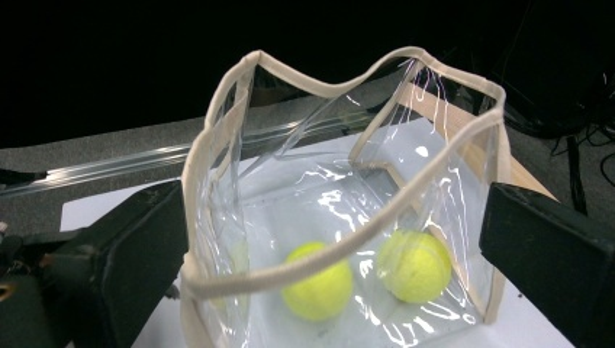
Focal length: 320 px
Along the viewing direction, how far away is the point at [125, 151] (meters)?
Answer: 1.306
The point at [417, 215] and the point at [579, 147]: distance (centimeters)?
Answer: 143.6
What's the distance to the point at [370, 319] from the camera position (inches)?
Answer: 11.7
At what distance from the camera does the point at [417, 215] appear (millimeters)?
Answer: 367
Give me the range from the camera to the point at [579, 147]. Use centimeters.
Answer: 134.2
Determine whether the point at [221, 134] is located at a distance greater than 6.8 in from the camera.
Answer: Yes.
